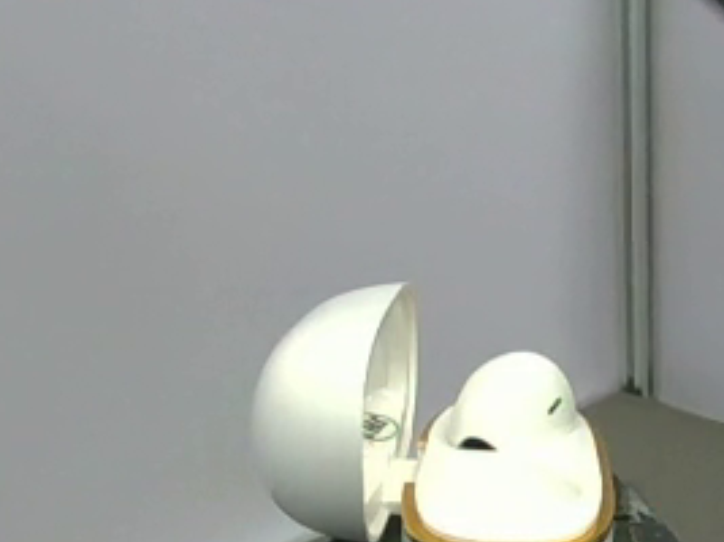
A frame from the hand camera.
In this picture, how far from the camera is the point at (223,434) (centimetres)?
77.5

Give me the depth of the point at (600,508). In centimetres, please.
10.8

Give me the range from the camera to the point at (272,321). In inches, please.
31.0

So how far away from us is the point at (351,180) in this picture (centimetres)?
81.2

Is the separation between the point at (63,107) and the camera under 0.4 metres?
No

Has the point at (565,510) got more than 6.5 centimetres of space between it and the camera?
Yes

